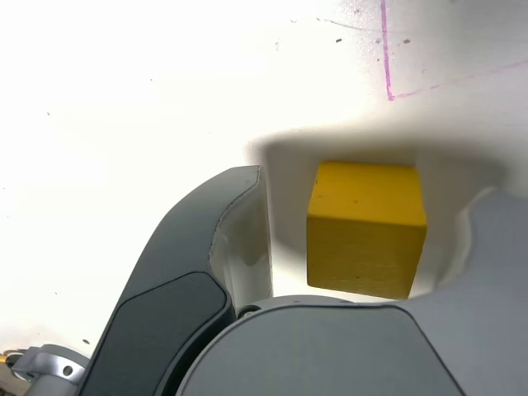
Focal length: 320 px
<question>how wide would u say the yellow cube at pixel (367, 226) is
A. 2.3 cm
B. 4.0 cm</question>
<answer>B.</answer>
